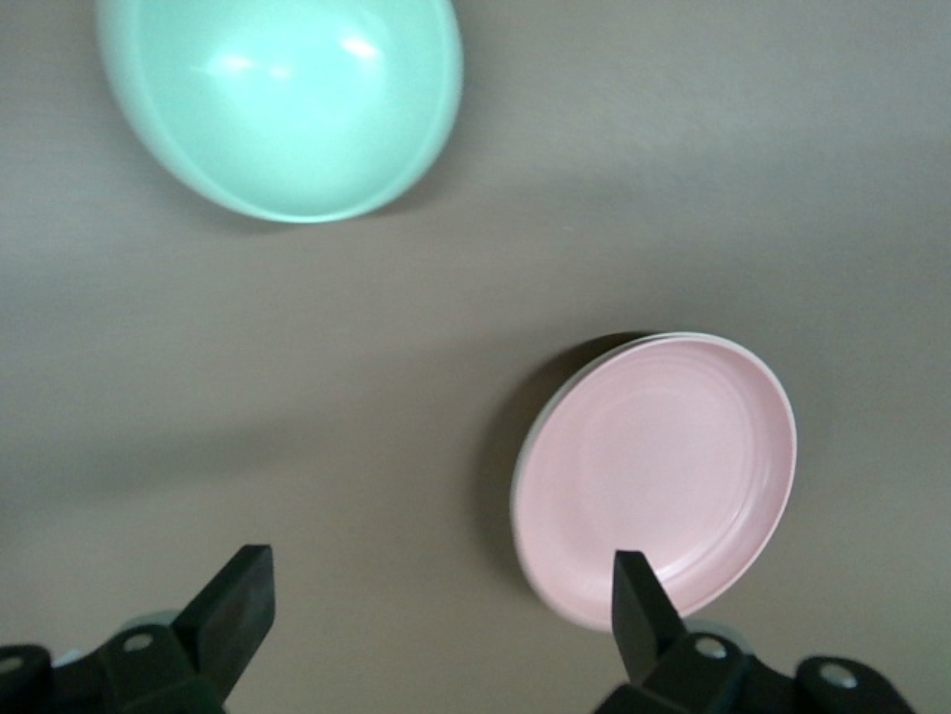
Operator: how much to nudge the hand left or right for the pink plate at (660, 478)
(in mm) Tell me briefly.
Robot: 128 mm right, roughly.
Operator: Can you confirm the jaws are lined up with the beige plate at (517, 484) to within 20 mm?
Robot: No
Operator: What is the depth gap between the gripper fingertips and the pink plate at (660, 478), along the approach direction only? (in mm) Tell me briefly.
Robot: 212 mm forward.
